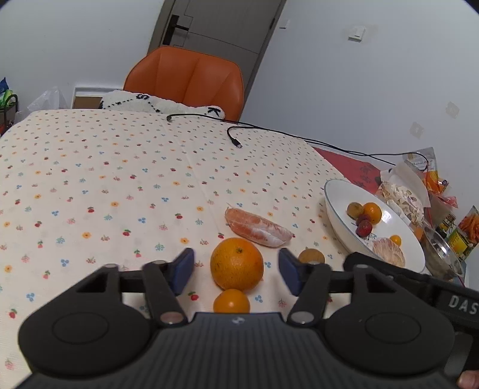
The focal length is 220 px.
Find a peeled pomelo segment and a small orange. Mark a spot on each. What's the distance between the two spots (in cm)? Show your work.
Peeled pomelo segment: at (258, 226), depth: about 21.5 cm
Small orange: at (231, 301), depth: about 13.6 cm
Offset in the image plane: about 4.7 cm
Depth offset = 21.5 - 13.6 = 7.9 cm
Total distance = sqrt(offset in the image plane^2 + depth offset^2) = sqrt(4.7^2 + 7.9^2) = 9.2 cm
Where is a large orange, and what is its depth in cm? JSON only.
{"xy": [237, 263], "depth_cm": 15.2}
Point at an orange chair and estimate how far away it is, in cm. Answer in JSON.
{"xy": [185, 81], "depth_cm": 79.3}
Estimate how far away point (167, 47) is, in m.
0.734
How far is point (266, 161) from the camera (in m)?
0.391
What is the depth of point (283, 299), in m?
0.175
